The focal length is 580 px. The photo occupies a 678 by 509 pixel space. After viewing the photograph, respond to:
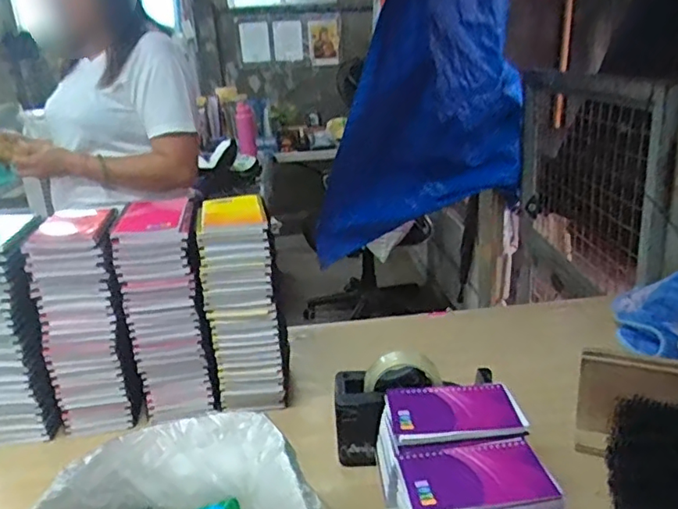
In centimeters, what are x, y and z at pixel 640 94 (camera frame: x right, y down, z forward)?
(62.9, -33.4, 121.4)

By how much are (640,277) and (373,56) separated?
3.145 feet

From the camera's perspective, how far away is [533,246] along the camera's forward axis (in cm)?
215.9

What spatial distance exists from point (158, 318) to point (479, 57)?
62.33 inches

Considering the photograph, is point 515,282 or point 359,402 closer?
point 359,402

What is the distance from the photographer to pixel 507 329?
3.620 feet

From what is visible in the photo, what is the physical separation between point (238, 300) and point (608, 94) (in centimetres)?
112.5

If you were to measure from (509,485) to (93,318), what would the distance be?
1.781 feet

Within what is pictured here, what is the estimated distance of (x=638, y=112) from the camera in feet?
3.987

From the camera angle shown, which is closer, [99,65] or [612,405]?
[612,405]

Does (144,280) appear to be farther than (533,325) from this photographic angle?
No

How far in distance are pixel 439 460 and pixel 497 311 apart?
0.610m

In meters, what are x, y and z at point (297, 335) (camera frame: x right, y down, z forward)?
(-0.075, 0.148, 1.068)

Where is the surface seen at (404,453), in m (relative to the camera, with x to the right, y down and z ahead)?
(0.065, 0.199, 0.583)

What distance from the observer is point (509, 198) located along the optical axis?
93.82 inches

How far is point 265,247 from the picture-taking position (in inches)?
29.57

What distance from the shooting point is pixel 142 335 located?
2.554 feet

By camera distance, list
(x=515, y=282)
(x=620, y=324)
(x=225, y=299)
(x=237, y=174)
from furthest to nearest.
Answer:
(x=237, y=174) → (x=515, y=282) → (x=620, y=324) → (x=225, y=299)

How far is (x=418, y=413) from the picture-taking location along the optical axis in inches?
24.55

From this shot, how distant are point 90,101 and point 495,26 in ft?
4.492

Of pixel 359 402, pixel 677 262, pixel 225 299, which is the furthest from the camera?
pixel 677 262

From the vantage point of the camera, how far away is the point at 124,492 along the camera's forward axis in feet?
1.897

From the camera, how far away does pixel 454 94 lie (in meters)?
1.958
